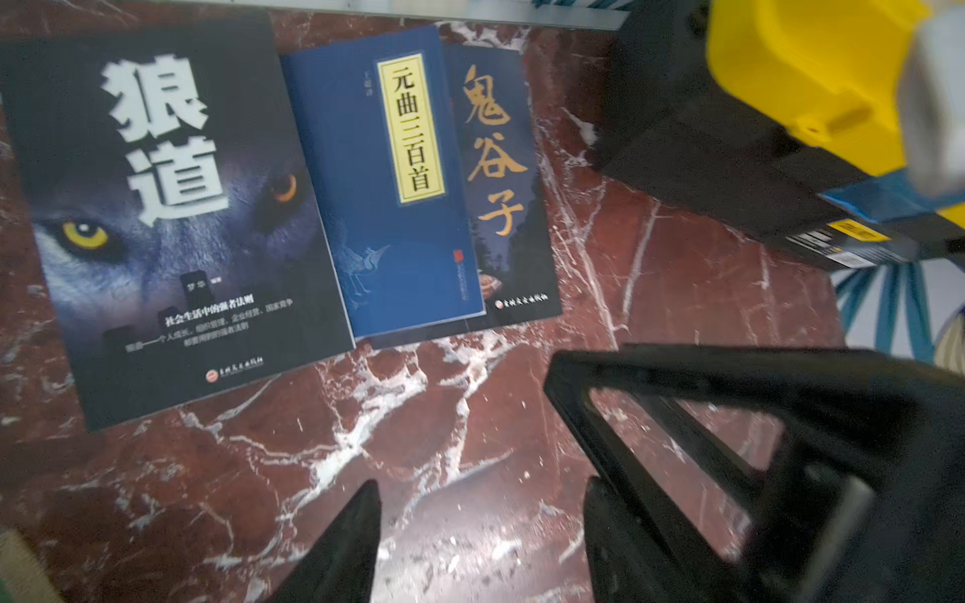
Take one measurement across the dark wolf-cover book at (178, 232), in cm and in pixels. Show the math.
Physical span ~ 20.9 cm
Edges: (125, 30), (221, 392)
Span in pixels = sqrt((221 - 125)**2 + (392 - 30)**2) = 375 px
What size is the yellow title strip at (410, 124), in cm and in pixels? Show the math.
Physical span ~ 9.2 cm
Edges: (399, 57), (423, 199)
Span in pixels = sqrt((423 - 399)**2 + (199 - 57)**2) = 144 px
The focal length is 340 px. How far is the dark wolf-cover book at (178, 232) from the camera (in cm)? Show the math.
Distance from the camera = focal length * physical span / span in pixels = 340 * 20.9 / 375 = 18.9 cm
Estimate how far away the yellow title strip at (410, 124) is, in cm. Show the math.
Distance from the camera = focal length * physical span / span in pixels = 340 * 9.2 / 144 = 21.7 cm
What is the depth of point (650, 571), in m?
0.062
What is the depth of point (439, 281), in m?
0.217
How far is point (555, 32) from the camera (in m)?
0.315
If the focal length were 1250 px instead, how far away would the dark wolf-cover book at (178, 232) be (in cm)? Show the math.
Distance from the camera = focal length * physical span / span in pixels = 1250 * 20.9 / 375 = 69.7 cm
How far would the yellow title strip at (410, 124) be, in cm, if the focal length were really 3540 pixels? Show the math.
Distance from the camera = focal length * physical span / span in pixels = 3540 * 9.2 / 144 = 226.2 cm
